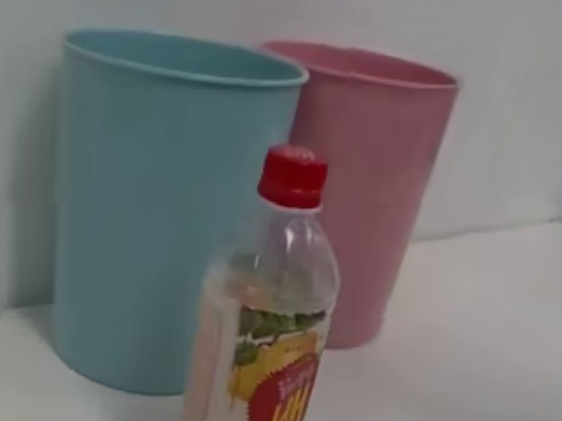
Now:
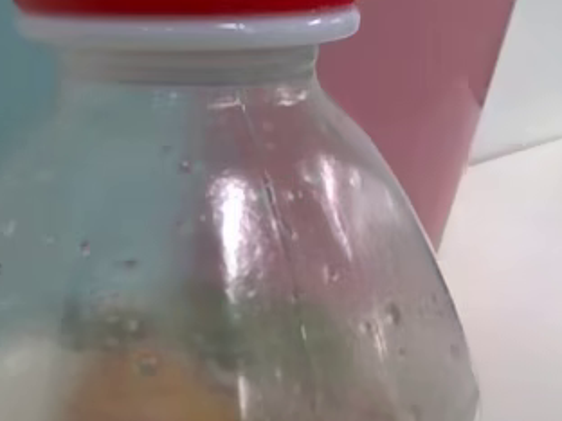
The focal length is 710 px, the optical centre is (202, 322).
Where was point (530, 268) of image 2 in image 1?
[473, 302]
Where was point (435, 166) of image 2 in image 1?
[389, 229]
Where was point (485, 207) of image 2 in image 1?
[458, 263]
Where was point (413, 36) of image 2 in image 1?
[377, 168]
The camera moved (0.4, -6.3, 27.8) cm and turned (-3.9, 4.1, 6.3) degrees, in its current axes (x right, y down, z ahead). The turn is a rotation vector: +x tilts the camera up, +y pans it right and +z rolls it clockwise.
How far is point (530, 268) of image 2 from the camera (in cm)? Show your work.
Same point in image 1: (473, 302)
Lens distortion: small
With the camera's turn undone = (473, 302) rotated by (3.9, -4.1, -6.3) degrees = (411, 228)
Parallax in x = 411 - 530 = -119 px
Pixels from centre = 411 - 202 = 209 px
Depth = (focal length × move right - pixels from centre × move ahead) / parallax = (710 × 0.4 - 209 × 27.8) / (-119) = (284 - 5810.2) / (-119) = -5526.2 / (-119) = 46.4 cm
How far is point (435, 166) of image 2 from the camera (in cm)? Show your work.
Same point in image 1: (389, 229)
Lens distortion: small
With the camera's turn undone = (389, 229) rotated by (3.9, -4.1, -6.3) degrees = (324, 164)
Parallax in x = 324 - 435 = -111 px
Pixels from centre = 324 - 202 = 122 px
Depth = (focal length × move right - pixels from centre × move ahead) / parallax = (710 × 0.4 - 122 × 27.8) / (-111) = (284 - 3391.6) / (-111) = -3107.6 / (-111) = 28.0 cm
